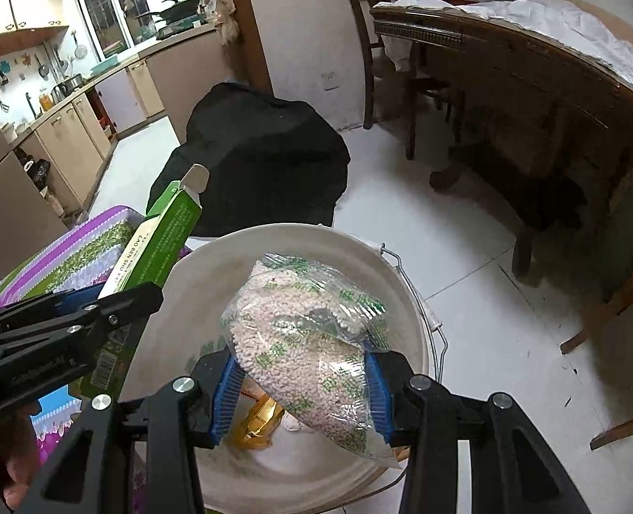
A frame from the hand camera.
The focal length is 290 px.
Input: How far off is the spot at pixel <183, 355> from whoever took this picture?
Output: 259mm
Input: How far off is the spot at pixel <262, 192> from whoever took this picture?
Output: 1046mm
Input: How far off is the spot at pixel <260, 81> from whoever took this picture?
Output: 1224mm
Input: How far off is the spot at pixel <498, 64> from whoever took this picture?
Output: 320mm
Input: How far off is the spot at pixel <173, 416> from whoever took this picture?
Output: 59mm
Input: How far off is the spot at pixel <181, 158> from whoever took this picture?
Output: 1125mm
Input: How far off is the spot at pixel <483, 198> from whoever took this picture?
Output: 1047mm
